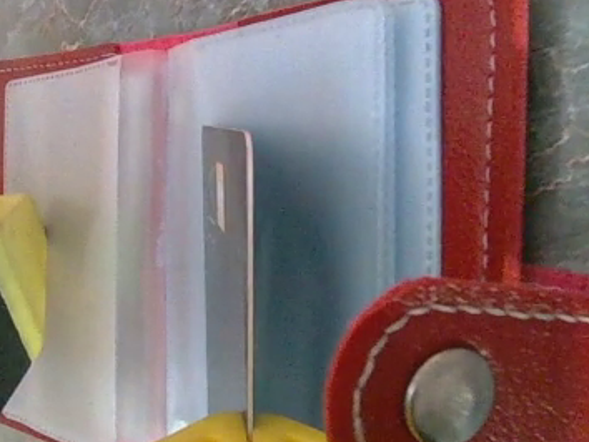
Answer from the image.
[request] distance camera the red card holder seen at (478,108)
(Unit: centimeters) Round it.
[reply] 9 cm
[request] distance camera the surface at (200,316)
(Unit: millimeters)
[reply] 129 mm
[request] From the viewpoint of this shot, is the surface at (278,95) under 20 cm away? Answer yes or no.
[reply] Yes
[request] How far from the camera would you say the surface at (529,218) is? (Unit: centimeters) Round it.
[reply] 9 cm
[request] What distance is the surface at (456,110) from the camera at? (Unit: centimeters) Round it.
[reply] 9 cm
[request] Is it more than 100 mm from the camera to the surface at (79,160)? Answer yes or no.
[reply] Yes
